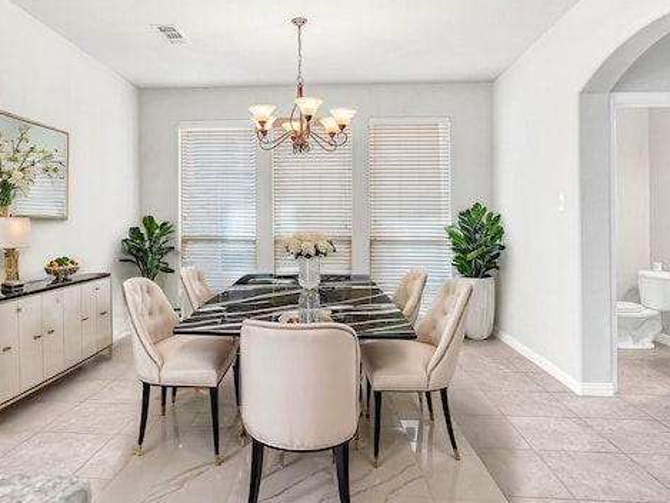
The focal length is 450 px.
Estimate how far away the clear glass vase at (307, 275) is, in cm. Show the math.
Opposite edges: (309, 257), (309, 289)
Physical size ≈ 19.8 cm
Apparent size = 289 − 257 = 32 px
Distance = focal length × physical size / apparent size = 450 × 19.8 / 32 = 278.4 cm
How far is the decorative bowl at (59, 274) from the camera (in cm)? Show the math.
Opposite edges: (44, 268), (79, 268)
Physical size ≈ 27.5 cm
Apparent size = 79 − 44 = 35 px
Distance = focal length × physical size / apparent size = 450 × 27.5 / 35 = 353.6 cm
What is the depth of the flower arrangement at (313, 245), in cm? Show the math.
Opposite edges: (283, 246), (334, 245)
Physical size ≈ 31.8 cm
Apparent size = √((334 − 283)² + (246 − 245)²) = 51 px
Distance = focal length × physical size / apparent size = 450 × 31.8 / 51 = 280.6 cm
